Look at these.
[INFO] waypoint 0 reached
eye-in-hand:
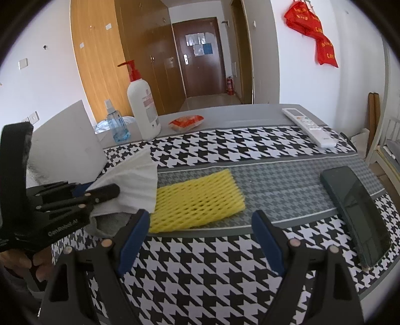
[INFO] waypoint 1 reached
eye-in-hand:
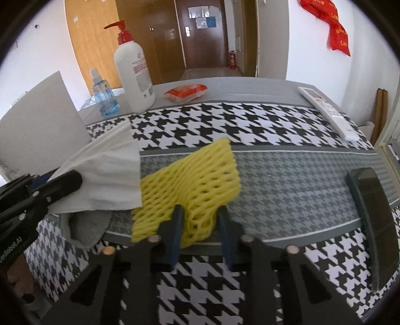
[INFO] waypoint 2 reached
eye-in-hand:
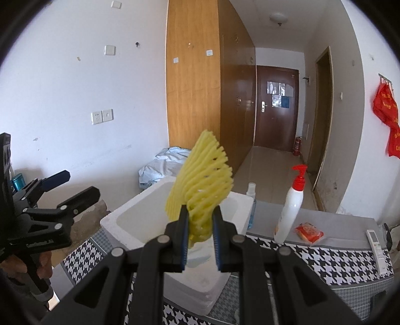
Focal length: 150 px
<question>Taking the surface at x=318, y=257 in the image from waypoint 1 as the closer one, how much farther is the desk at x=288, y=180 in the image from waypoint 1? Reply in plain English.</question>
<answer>Estimated 5 cm.</answer>
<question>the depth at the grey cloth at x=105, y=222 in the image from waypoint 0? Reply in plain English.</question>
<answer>Looks like 17 cm.</answer>
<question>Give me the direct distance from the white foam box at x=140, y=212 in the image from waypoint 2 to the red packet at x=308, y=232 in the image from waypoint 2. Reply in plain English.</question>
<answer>My estimate is 38 cm.</answer>
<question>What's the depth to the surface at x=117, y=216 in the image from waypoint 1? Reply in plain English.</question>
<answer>Estimated at 13 cm.</answer>
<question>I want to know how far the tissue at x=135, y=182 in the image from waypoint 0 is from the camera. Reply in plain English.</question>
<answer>About 17 cm from the camera.</answer>
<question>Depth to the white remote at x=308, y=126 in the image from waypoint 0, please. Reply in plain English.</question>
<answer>25 cm from the camera.</answer>
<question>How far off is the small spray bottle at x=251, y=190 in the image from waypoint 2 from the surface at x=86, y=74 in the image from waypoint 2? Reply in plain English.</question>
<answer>Estimated: 111 cm.</answer>
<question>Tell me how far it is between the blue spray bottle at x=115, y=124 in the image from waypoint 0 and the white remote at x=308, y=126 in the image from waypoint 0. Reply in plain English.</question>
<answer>About 45 cm, straight-line.</answer>
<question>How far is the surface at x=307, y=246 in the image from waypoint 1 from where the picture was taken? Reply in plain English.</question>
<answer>9 cm or so.</answer>
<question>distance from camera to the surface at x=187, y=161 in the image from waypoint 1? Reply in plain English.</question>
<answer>Roughly 13 cm.</answer>
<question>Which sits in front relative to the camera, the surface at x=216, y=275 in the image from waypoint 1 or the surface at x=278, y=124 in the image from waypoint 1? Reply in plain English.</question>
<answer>the surface at x=216, y=275 in the image from waypoint 1</answer>
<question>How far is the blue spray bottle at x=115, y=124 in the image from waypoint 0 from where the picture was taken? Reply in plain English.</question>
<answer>Maybe 34 cm.</answer>
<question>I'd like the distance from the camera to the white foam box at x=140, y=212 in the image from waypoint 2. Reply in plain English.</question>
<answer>22 cm from the camera.</answer>
